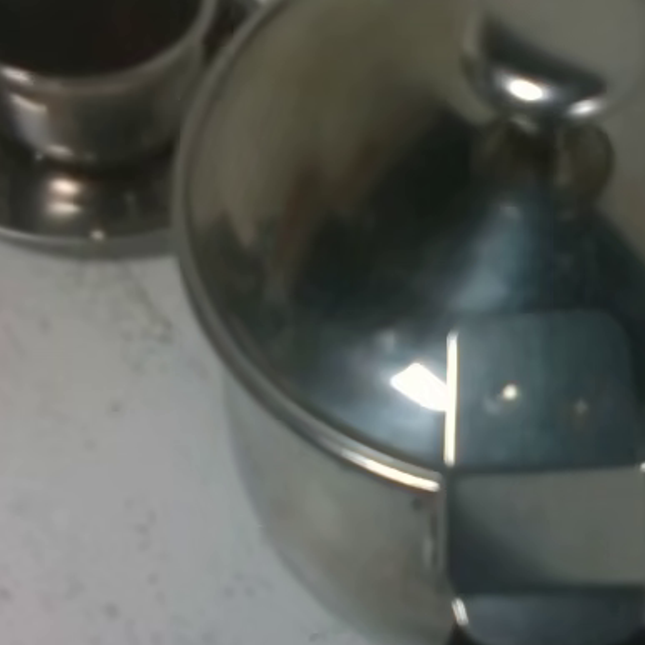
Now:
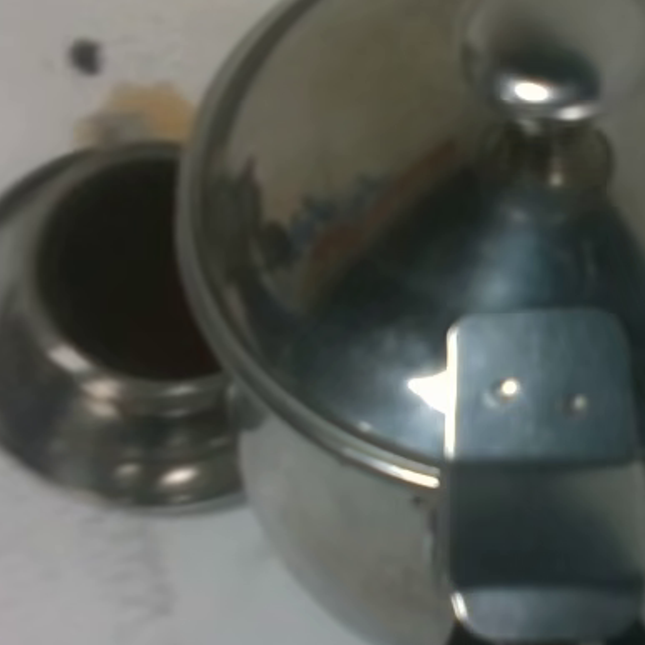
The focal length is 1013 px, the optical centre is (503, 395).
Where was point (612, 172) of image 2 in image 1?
moved
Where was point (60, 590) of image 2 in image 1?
[54, 342]
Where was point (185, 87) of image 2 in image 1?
out of view
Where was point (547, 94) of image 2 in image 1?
moved
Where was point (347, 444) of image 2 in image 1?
moved
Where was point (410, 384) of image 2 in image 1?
moved
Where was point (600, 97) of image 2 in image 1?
moved
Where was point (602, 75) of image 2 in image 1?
moved
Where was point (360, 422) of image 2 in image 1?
moved
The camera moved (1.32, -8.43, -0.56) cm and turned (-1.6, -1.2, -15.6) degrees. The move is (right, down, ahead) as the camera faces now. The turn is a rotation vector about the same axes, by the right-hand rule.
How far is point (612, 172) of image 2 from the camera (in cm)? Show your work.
Match in image 1: it moved, so can't triangulate
Depth: about 12.7 cm
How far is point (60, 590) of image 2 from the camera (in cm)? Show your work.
Match in image 1: (54, 342)
Lens distortion: small
Corrected for the turn = (54, 342) rotated by (1.6, 1.2, 15.6) degrees = (112, 199)
Disparity in y = 199 - 590 = -391 px
Pixels from centre = 199 - 395 = -196 px
Depth = (focal length * move down - pixels from centre * move ahead) / disparity = (1013 * (-8.43) - (-196) * (-0.56)) / (-391) = (-8539.59 - 109.76) / (-391) = -8649.35 / (-391) = 22.1 cm
